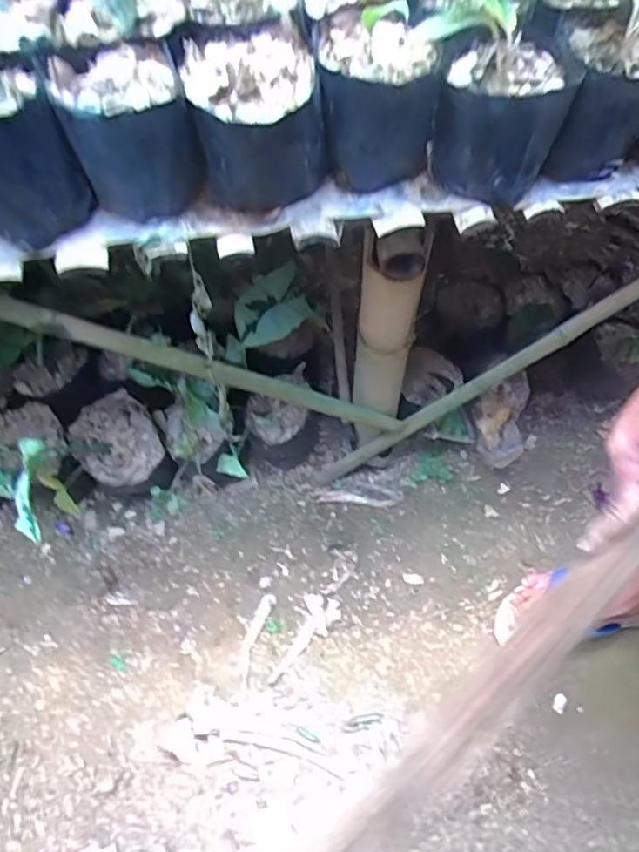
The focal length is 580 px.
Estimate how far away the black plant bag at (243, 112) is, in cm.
45.6
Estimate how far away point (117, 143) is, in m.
0.40
